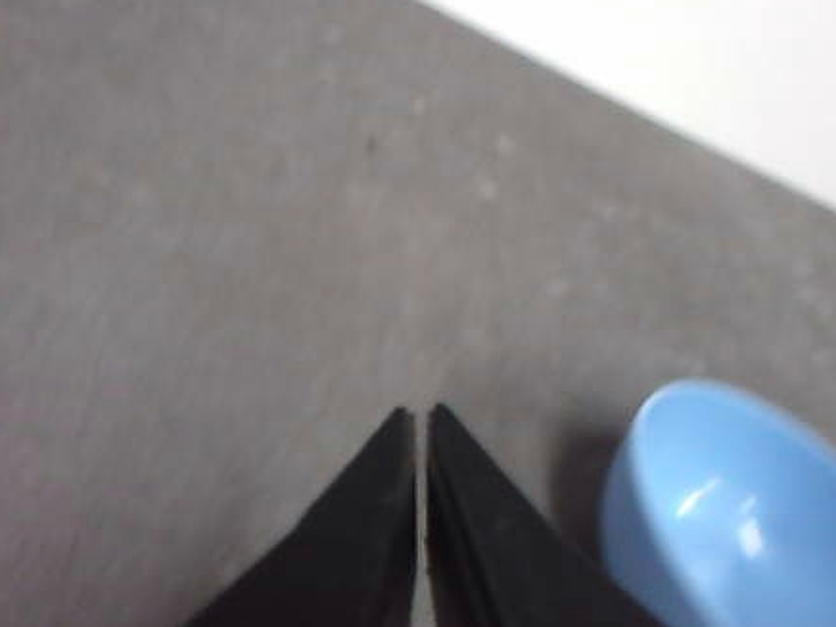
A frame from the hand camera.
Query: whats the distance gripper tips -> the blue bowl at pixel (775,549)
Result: The gap from the gripper tips to the blue bowl at pixel (775,549) is around 28.0 cm.
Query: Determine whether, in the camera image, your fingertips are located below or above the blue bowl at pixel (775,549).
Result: The fingertips appear above the blue bowl at pixel (775,549) in the camera image.
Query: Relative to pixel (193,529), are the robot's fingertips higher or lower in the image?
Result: The robot's fingertips are higher in the image.
